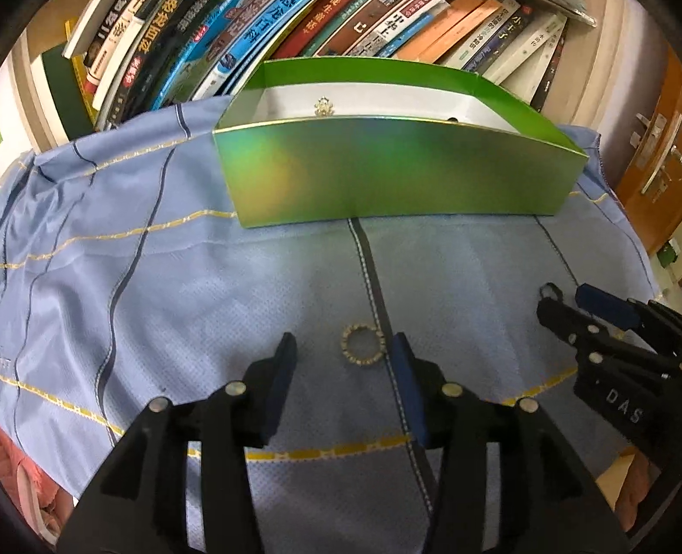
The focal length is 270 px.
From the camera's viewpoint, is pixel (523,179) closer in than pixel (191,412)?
No
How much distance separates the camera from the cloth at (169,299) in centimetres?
Approx. 13.7 cm
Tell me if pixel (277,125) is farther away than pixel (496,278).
No
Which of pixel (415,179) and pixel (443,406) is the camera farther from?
Pixel (415,179)
